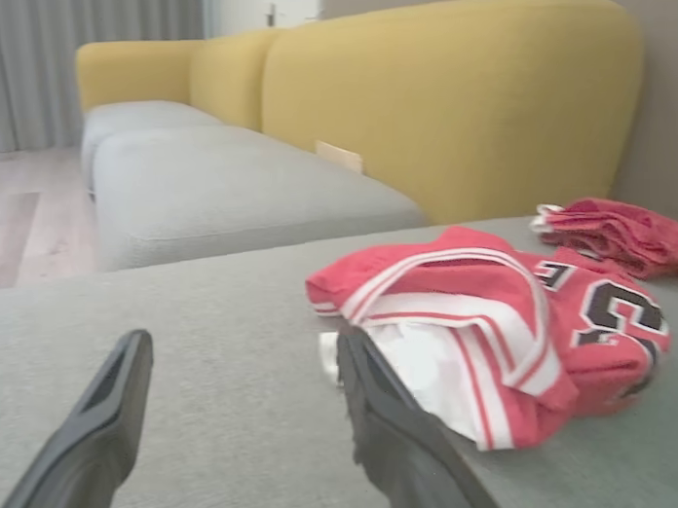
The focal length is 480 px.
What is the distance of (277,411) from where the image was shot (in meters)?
0.282

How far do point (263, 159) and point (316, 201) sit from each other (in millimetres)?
318

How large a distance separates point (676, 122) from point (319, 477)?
0.932 m

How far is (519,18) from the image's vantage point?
817mm

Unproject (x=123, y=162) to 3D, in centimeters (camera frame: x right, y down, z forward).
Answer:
(-51.3, -22.5, 108.8)

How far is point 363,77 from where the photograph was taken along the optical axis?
45.10 inches

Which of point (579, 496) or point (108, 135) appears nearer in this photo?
point (579, 496)

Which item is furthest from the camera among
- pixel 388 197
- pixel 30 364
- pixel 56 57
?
pixel 56 57

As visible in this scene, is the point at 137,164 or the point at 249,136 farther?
the point at 249,136

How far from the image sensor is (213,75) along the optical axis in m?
2.209

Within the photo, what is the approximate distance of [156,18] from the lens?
133.88 inches

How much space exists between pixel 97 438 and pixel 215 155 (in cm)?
108.8

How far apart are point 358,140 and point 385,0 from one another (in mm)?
670

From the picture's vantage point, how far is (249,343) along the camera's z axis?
34.4cm

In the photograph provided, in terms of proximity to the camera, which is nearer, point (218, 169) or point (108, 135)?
point (218, 169)

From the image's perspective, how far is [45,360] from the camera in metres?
0.303

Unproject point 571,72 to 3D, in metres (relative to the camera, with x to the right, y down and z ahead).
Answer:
(0.351, -0.278, 0.834)

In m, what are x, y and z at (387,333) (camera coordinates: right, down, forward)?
(0.031, 0.053, 0.326)

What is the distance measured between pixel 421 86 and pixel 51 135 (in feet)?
10.772

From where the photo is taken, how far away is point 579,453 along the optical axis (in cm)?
28.9

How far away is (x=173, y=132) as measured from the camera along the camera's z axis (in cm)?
139.6

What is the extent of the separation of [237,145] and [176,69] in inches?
71.64

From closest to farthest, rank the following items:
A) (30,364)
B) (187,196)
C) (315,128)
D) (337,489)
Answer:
1. (337,489)
2. (30,364)
3. (187,196)
4. (315,128)
